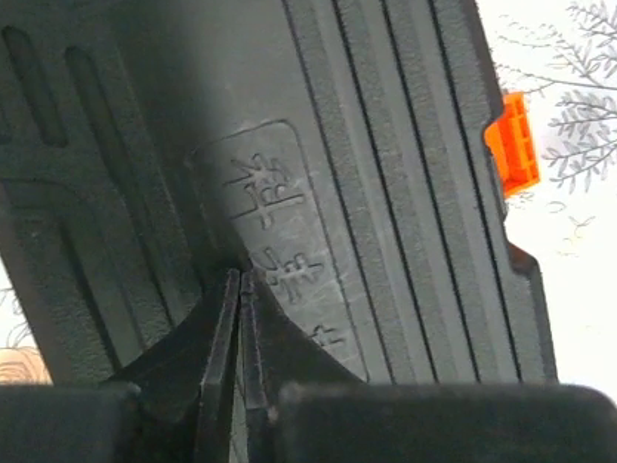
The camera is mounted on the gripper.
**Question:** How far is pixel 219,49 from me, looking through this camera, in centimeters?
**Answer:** 13.5 cm.

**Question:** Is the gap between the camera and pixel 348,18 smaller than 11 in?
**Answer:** yes

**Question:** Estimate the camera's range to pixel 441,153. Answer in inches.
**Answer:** The depth is 6.0 in.

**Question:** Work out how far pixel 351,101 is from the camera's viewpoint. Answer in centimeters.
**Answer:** Approximately 14.4 cm.

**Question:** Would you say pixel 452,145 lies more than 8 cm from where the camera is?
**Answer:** yes

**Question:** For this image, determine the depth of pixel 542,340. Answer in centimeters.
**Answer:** Around 17.5 cm.

